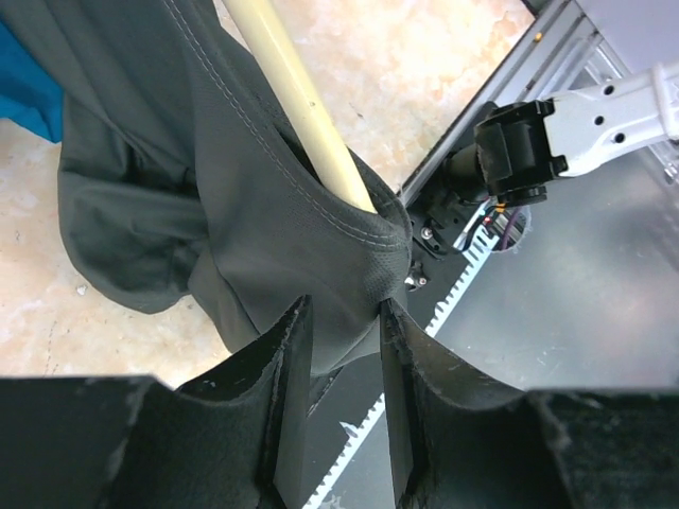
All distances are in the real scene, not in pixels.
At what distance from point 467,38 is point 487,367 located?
395 millimetres

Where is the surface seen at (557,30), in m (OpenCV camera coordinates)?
(0.284, -0.301, 0.548)

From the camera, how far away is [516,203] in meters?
0.37

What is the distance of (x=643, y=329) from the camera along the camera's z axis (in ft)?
1.87

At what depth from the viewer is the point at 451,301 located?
47.1 cm

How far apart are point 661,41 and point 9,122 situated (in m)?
0.74

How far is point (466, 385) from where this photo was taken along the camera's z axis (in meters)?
0.07

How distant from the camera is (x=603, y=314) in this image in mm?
547

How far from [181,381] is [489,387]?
0.36 meters

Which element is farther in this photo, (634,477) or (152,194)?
(152,194)

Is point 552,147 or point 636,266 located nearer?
point 552,147

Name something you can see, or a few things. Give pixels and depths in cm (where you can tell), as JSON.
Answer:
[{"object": "hanger", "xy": [302, 101]}, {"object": "t-shirt", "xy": [159, 191], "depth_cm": 34.8}]

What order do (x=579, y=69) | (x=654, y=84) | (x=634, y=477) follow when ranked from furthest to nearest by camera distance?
(x=579, y=69) → (x=654, y=84) → (x=634, y=477)

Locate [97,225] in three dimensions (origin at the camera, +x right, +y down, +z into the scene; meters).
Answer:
(-0.203, -0.024, 0.336)

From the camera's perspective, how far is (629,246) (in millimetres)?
570

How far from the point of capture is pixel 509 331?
49.6 cm

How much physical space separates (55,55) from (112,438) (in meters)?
0.38

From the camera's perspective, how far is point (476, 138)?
1.223 feet
